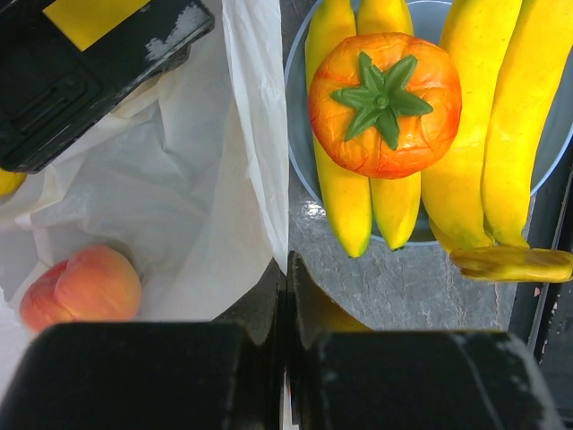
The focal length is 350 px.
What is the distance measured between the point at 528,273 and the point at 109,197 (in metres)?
0.28

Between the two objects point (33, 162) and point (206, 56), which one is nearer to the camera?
point (33, 162)

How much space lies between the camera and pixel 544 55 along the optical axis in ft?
0.61

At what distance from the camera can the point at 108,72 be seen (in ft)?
0.45

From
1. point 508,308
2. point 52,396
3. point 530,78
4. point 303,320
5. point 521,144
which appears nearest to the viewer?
point 52,396

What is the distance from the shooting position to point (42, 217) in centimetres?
26.1

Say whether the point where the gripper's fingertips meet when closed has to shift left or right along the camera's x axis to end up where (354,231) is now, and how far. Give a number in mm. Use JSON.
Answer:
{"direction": "right", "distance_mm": 43}

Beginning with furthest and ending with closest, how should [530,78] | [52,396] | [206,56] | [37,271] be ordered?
[37,271]
[206,56]
[530,78]
[52,396]

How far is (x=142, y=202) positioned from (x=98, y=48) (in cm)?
16.0

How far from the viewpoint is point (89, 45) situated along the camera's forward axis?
0.436ft

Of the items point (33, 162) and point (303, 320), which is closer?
point (303, 320)

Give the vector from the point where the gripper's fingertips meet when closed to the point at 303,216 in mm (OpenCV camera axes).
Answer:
(11, -19, 143)

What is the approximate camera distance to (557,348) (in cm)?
32.3

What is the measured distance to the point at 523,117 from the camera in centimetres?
21.1

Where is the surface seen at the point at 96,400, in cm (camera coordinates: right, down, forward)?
(-1.7, 1.6, 2.9)

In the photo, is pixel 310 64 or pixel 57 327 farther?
pixel 310 64

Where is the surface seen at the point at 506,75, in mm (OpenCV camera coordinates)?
(122, -80, 197)

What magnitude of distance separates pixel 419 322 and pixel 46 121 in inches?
12.29

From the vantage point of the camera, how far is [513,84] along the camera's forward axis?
0.654 feet

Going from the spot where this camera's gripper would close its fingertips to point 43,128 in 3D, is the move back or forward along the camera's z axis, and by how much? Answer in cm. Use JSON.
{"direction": "back", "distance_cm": 2.0}

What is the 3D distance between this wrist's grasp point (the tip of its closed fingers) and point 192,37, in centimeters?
10.2

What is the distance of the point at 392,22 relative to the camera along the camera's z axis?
0.19 meters

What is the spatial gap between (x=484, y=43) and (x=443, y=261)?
0.18 m

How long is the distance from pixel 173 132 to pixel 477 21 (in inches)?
7.98

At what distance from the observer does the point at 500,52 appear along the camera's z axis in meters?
0.19

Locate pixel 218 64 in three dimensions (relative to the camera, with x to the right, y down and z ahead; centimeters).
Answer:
(-5.1, -10.7, 24.6)

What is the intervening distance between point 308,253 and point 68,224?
19.2 cm
